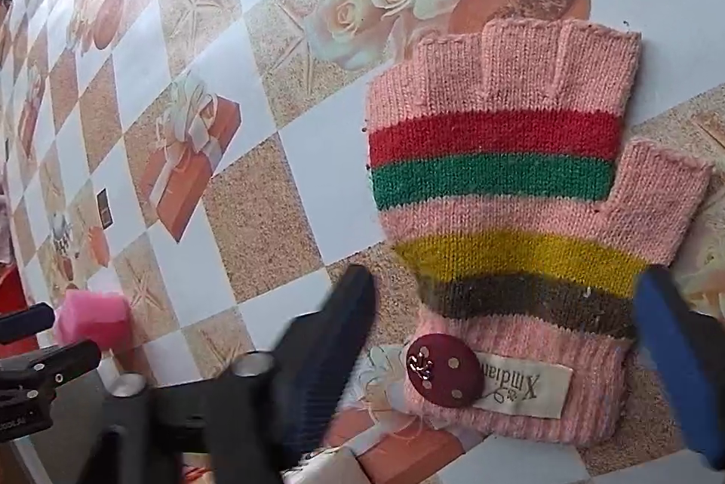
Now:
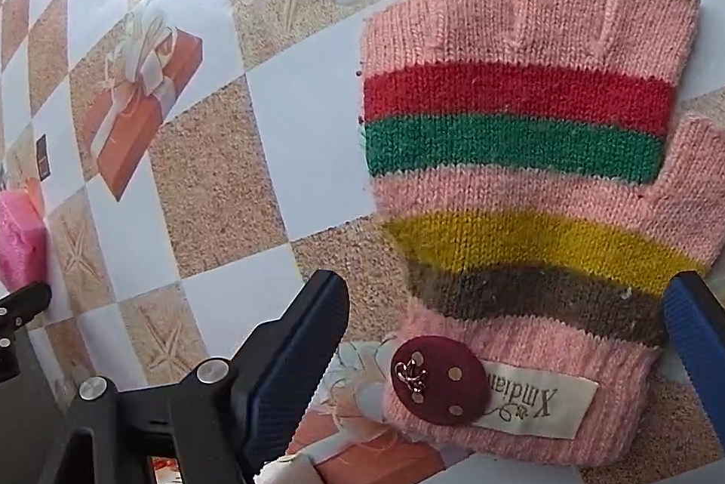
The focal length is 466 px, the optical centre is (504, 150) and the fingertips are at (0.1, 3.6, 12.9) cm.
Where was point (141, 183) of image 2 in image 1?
[197, 226]
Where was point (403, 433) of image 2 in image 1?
[424, 419]
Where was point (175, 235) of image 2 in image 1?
[230, 267]
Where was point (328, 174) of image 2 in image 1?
[351, 209]
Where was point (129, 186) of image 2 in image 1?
[187, 230]
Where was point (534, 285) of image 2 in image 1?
[516, 289]
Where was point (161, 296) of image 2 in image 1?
[220, 320]
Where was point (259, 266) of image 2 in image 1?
[301, 288]
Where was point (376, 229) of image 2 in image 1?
[391, 252]
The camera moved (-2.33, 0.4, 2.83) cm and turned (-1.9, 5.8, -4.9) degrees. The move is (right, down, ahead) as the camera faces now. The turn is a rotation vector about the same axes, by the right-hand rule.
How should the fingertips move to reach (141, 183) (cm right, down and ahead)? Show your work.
In image 1: (197, 226)
Lens distortion: too large to triangulate
Estimated depth ≈ 15.9 cm
Right of the camera ≈ -16.0 cm
Down from the camera ≈ 1.5 cm
Offset = (right, down, depth) − fingertips = (-16.0, 1.5, 15.9) − (0.1, 3.6, 12.9) = (-16.1, -2.1, 3.0) cm
Is that point where the fingertips would close? no
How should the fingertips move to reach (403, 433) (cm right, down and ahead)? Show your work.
In image 1: (424, 419)
Lens distortion: large, but it has little effect on this depth
Corrected for the turn = (424, 419) rotated by (1.9, -5.8, 4.9) degrees = (354, 395)
Shift in x = 354 − 403 = -49 px
Pixels from centre = 354 − 504 = -150 px
Depth = (focal length × move right − pixels from centre × move ahead) / shift = (466 × (-2.33) − (-150) × 2.83) / (-49) = (-1085.78 − (-424.5)) / (-49) = -661.28 / (-49) = 13.5 cm
Right of the camera ≈ -3.5 cm
Down from the camera ≈ 9.6 cm
Offset = (right, down, depth) − fingertips = (-3.5, 9.6, 13.5) − (0.1, 3.6, 12.9) = (-3.6, 6.0, 0.6) cm
Is that point where the fingertips would close? no
